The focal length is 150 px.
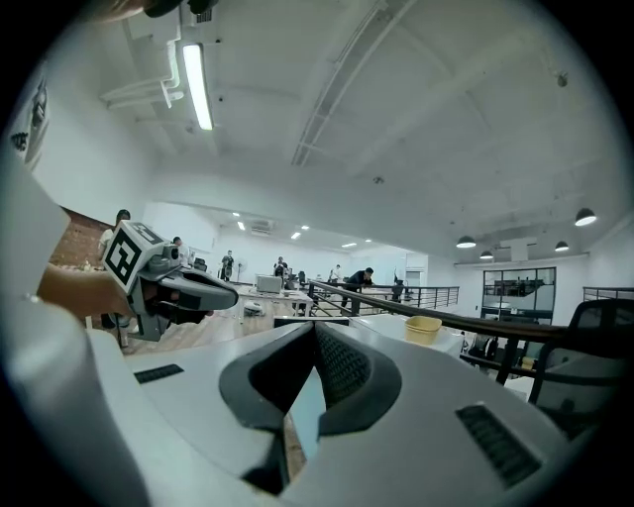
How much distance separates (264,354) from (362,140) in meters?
2.924

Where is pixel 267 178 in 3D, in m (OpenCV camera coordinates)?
(-1.015, -1.465, 2.766)

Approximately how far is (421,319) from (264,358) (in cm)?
65.3

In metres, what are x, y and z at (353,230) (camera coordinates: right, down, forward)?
(0.784, -0.466, 3.271)

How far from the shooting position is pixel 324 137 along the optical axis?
2.185m

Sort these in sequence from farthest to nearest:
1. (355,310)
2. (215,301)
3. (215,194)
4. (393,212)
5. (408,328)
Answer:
(393,212) → (215,194) → (355,310) → (408,328) → (215,301)

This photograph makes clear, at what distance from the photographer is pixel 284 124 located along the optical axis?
195.1cm

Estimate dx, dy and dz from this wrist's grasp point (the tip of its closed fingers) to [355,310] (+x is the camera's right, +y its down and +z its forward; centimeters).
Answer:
(42.3, 61.6, 148.1)

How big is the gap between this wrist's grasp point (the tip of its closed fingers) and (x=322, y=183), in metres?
3.289

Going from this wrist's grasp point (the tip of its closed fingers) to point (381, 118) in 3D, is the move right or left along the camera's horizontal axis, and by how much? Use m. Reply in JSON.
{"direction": "right", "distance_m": 0.941}

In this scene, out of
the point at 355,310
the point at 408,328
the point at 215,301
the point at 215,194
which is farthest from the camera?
the point at 215,194

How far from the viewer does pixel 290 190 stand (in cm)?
289.2

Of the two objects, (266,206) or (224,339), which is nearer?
(224,339)

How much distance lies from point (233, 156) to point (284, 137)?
1.231 meters

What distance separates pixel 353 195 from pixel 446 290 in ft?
15.412

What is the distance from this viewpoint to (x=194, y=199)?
232.1 centimetres

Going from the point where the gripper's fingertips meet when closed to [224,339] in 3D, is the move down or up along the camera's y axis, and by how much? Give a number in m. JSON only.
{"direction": "down", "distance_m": 1.338}

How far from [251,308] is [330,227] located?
2745 mm

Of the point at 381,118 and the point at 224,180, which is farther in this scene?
the point at 224,180

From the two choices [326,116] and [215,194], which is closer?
[326,116]

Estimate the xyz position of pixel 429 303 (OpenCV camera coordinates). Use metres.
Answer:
(3.621, 1.712, 4.056)

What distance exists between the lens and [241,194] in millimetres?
2614

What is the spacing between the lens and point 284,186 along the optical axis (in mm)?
2860

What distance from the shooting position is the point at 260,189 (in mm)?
2723

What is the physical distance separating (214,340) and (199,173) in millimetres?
3091

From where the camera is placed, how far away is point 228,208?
8.292 feet

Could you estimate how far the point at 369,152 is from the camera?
2325 millimetres
